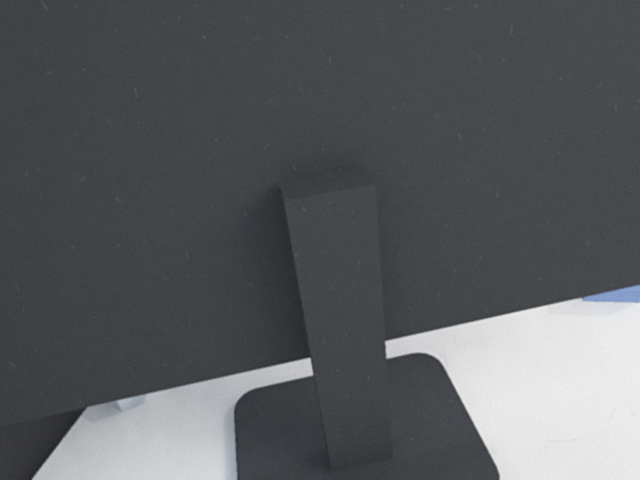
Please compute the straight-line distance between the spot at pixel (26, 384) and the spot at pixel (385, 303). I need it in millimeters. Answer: 266 mm
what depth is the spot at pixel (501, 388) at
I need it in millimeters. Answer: The spot at pixel (501, 388) sits about 509 mm away.
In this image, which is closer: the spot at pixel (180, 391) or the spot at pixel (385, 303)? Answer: The spot at pixel (385, 303), I think.
